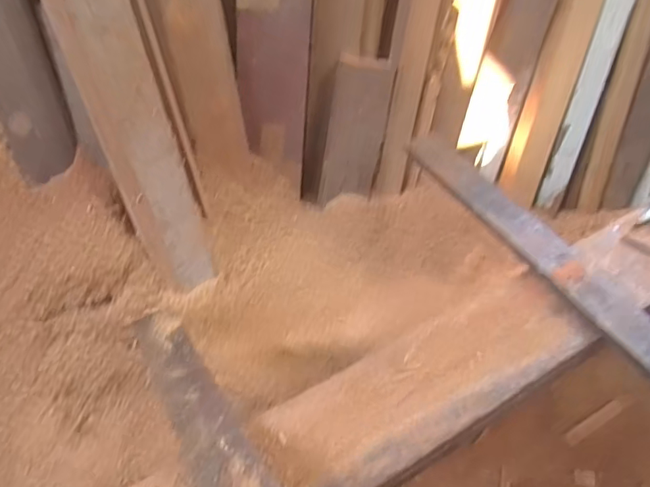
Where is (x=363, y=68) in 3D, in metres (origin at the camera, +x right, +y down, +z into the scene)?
(0.092, -0.418, 1.253)

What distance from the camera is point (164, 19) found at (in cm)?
102.7

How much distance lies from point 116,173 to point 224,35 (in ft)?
1.250

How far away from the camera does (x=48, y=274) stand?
1.045 metres

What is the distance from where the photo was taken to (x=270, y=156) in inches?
50.11

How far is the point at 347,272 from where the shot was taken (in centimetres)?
133.6

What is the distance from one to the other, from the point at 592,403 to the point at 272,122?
1119 millimetres

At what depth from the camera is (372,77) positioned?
1.258 m

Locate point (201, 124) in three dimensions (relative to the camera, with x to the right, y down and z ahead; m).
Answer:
(-0.274, -0.264, 1.165)

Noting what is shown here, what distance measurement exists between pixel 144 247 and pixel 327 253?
44.9cm

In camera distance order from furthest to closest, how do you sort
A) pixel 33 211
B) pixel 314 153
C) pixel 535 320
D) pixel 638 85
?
1. pixel 638 85
2. pixel 314 153
3. pixel 33 211
4. pixel 535 320

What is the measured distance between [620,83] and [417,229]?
711 mm

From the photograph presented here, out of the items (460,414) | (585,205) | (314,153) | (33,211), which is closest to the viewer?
(460,414)

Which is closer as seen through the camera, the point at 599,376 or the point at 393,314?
the point at 393,314

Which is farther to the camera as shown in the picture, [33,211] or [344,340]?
[344,340]

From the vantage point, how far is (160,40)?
104.2cm

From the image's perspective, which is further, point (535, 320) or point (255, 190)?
point (255, 190)

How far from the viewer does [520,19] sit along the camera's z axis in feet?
4.517

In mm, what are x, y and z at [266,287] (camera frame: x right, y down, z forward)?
(-139, 106, 1251)

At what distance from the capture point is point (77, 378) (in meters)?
1.115

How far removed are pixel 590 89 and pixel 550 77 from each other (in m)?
0.128

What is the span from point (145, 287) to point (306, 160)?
1.630ft

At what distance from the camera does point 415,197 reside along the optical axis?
1457mm
